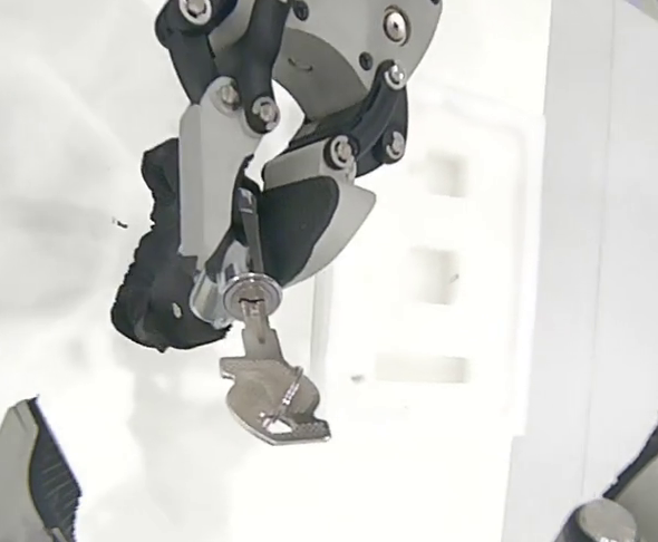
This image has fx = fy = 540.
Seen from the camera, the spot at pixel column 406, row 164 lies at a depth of 49cm.
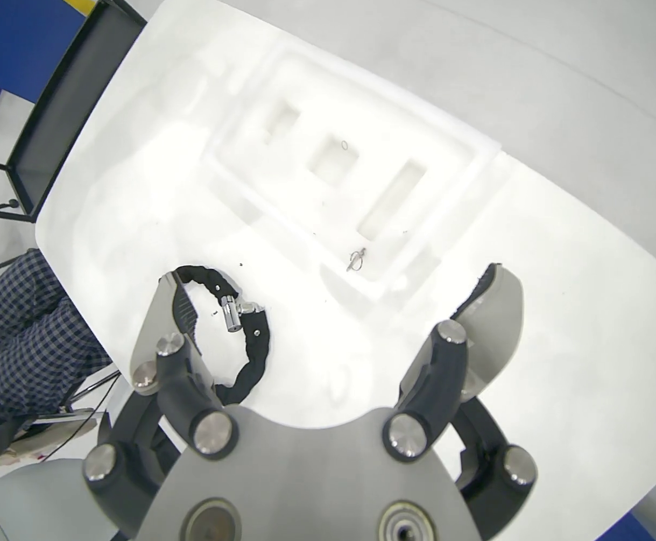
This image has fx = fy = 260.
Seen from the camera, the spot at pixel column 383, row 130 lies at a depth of 29cm.
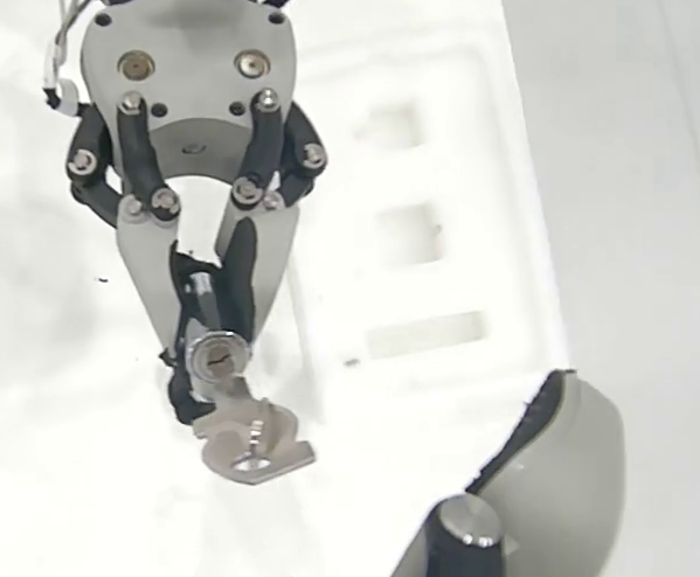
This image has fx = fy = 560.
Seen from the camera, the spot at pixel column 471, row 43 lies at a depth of 54cm.
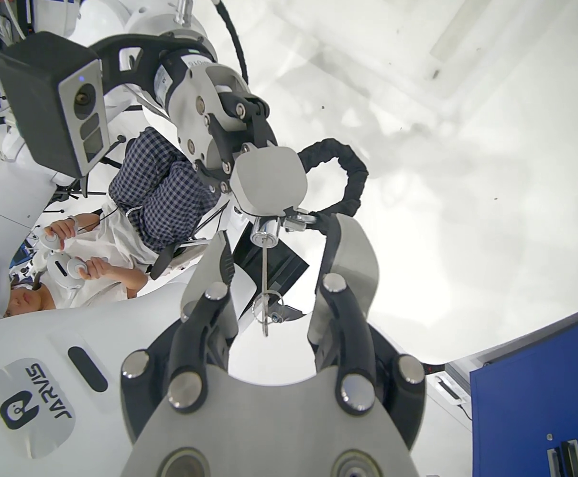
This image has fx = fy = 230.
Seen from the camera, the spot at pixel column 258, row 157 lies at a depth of 14cm.
